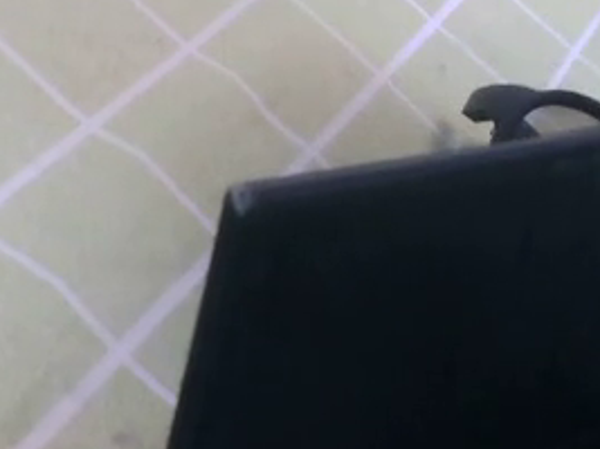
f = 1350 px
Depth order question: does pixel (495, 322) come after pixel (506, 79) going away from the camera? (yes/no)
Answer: No
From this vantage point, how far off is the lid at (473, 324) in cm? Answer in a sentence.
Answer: The image puts the lid at (473, 324) at a depth of 21.4 centimeters.
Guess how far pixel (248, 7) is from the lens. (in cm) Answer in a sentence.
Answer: The estimated depth of pixel (248, 7) from the camera is 35.9 centimeters.
